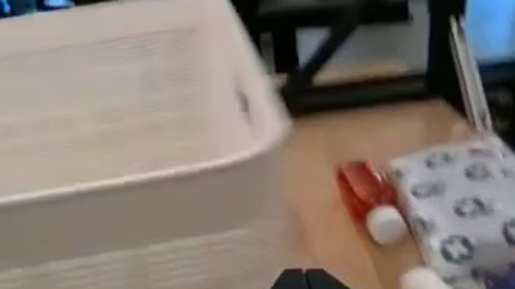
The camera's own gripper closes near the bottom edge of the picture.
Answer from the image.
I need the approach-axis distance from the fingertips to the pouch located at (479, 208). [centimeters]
28.0 centimeters more.
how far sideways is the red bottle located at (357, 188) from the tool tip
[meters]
For the red bottle located at (357, 188): 0.088 meters to the right.
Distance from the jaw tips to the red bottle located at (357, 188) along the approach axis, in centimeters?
It's 36.3 centimeters.
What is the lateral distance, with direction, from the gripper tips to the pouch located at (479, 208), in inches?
About 6.7 inches to the right, I think.
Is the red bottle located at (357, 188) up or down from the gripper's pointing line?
To aim directly at the red bottle located at (357, 188), the end effector must shift, in its own frame, down.
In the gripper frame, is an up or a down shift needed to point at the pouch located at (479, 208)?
In the gripper's own frame, pointing straight at the pouch located at (479, 208) requires the gripper to move down.
